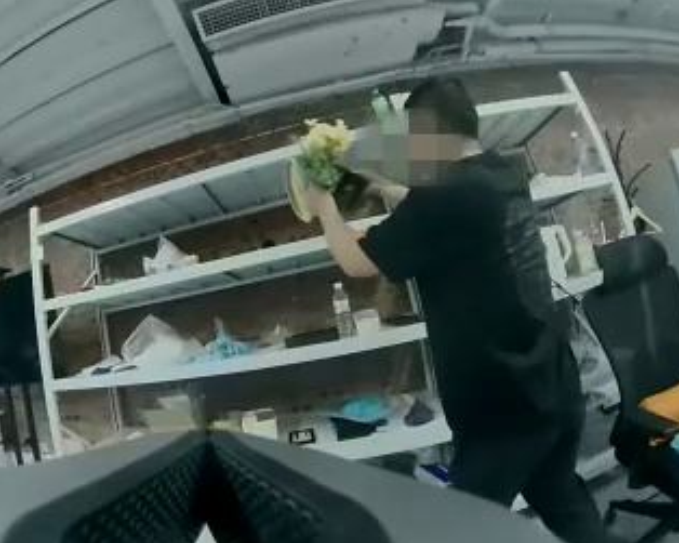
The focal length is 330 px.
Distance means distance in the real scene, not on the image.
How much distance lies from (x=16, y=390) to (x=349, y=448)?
229.9 centimetres

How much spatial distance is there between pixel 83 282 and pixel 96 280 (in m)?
0.182

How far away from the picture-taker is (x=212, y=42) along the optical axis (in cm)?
138.3

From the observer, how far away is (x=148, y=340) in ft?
4.271

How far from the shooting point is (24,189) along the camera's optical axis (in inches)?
64.89

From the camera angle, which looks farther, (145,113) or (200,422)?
(145,113)

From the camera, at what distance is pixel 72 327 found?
1.691 metres

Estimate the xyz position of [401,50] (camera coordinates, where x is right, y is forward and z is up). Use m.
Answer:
(0.439, 1.810, 1.264)

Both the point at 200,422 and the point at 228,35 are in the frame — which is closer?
the point at 200,422

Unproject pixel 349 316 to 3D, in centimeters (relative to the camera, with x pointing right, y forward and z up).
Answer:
(4.2, 135.7, -18.1)

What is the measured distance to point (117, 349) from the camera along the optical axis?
66.56 inches

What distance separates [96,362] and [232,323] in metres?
0.996

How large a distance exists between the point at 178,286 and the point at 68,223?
26.14 inches

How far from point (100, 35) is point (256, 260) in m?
1.546

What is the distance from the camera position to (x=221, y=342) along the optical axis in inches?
48.72

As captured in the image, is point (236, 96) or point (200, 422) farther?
point (236, 96)

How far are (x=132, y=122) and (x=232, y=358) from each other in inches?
77.74

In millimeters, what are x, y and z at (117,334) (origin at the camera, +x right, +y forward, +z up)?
(-1360, 1705, -414)

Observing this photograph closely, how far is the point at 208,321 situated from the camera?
181.5 centimetres

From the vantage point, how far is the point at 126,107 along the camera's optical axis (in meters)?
1.811

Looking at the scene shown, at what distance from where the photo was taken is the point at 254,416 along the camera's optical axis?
134.4 centimetres
